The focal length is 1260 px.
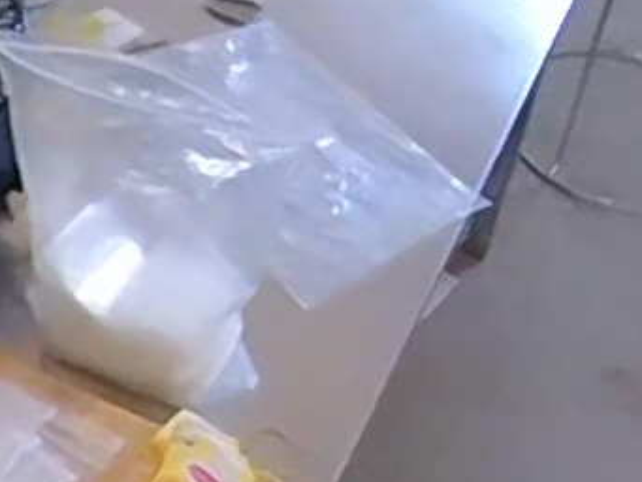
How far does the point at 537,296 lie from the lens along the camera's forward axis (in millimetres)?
1665

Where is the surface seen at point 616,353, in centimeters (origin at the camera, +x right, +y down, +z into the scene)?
(37.6, 14.3, 161.1)

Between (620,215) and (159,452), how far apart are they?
45.75 inches

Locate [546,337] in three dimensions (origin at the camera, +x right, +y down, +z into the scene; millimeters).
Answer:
(289, 124, 1622)

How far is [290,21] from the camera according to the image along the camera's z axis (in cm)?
157.9

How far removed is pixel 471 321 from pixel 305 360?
2.500ft

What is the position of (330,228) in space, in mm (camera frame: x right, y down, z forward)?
(7, -9, 977)

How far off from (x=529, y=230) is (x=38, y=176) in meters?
1.062

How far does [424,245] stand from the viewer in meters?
0.973

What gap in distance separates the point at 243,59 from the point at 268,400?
0.370m

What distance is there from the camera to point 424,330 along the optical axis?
1594mm

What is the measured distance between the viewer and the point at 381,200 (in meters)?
1.006

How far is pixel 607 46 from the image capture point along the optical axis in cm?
201.6

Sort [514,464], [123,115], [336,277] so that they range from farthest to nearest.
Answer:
[514,464]
[336,277]
[123,115]

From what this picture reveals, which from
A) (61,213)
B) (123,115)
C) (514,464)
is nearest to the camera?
(123,115)

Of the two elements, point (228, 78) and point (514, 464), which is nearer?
point (228, 78)

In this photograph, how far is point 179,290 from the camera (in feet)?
2.680

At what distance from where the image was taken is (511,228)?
174.8 cm

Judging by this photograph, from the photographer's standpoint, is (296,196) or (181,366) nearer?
(181,366)

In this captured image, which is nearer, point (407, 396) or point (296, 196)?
point (296, 196)

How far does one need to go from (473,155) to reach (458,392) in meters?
0.291

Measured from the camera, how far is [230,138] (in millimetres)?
699

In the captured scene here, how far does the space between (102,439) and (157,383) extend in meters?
0.109
